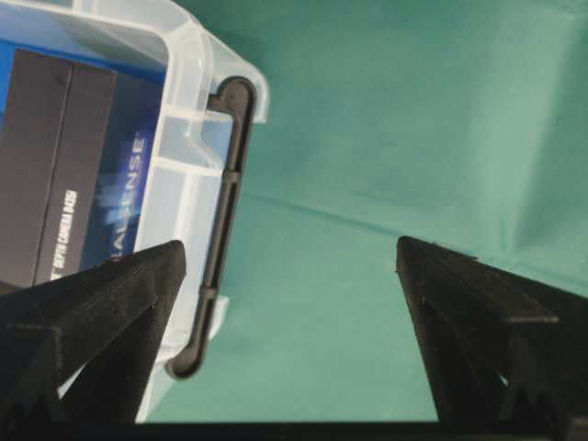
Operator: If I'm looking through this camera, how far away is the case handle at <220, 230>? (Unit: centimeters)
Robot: 29.8
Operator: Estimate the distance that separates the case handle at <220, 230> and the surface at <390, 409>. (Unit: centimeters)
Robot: 19.0
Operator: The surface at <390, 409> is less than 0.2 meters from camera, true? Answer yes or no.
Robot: No
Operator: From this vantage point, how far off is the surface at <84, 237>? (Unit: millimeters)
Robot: 286
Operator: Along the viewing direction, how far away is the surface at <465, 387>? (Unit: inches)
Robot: 4.8
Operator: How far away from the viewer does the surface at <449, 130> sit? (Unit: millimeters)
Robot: 374
